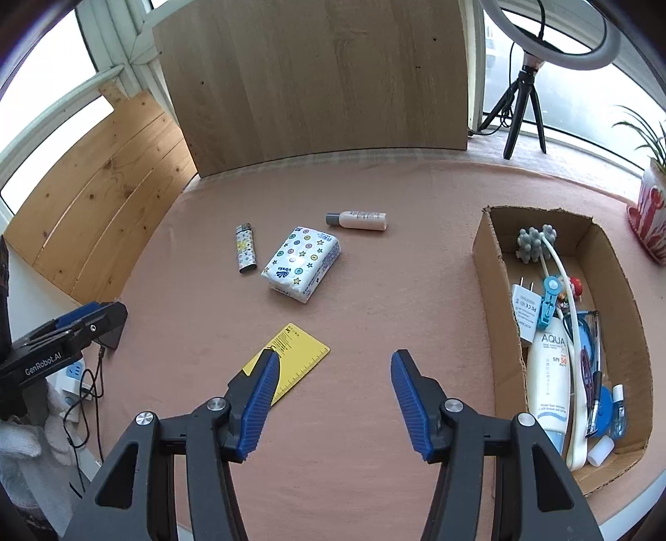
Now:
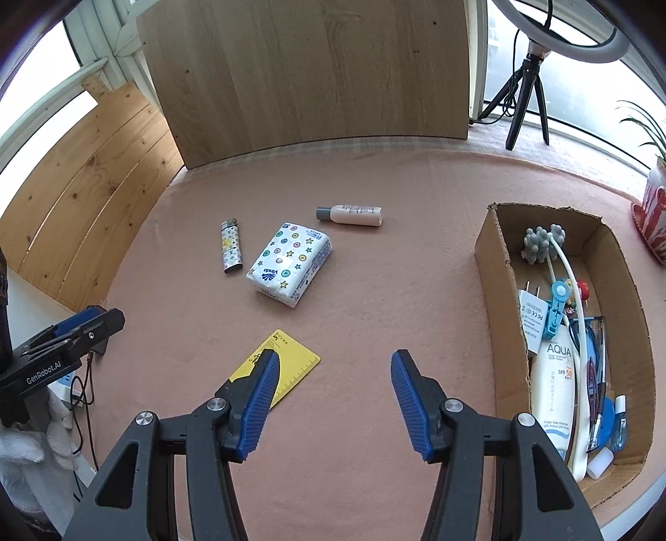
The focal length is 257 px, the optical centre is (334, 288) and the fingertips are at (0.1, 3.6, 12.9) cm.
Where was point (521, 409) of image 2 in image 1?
[519, 398]
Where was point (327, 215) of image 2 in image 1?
[336, 221]
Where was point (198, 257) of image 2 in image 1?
[212, 259]
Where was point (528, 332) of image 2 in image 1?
[522, 322]
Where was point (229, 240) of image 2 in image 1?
[244, 243]
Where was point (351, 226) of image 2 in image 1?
[358, 230]
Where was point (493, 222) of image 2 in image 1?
[487, 223]
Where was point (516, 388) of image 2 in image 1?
[512, 371]
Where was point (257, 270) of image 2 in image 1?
[272, 268]
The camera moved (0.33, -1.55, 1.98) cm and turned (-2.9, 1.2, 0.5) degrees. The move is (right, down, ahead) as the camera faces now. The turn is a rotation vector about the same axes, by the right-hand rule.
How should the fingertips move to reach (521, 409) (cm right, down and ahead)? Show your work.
Same point in image 1: (519, 398)
Lens distortion: too large to triangulate
Estimated depth ≈ 11.5 cm
Right of the camera ≈ 11.7 cm
Down from the camera ≈ 7.5 cm
From the fingertips = (right, down, depth) − fingertips = (11.7, 7.5, 11.5) − (0.1, 3.6, 12.9) = (11.6, 3.9, -1.4) cm
Would the fingertips close on that exact spot? no
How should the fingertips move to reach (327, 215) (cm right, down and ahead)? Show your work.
Same point in image 1: (336, 221)
Lens distortion: small
Without the rotation = (336, 221) rotated by (2.9, -1.2, -0.5) degrees = (330, 207)
Parallax in y = 207 − 215 = -8 px, too small to triangulate
Estimated depth ≈ 27.6 cm
Right of the camera ≈ -0.7 cm
Down from the camera ≈ -8.0 cm
From the fingertips = (right, down, depth) − fingertips = (-0.7, -8.0, 27.6) − (0.1, 3.6, 12.9) = (-0.8, -11.6, 14.7) cm
Would the fingertips close on that exact spot? no
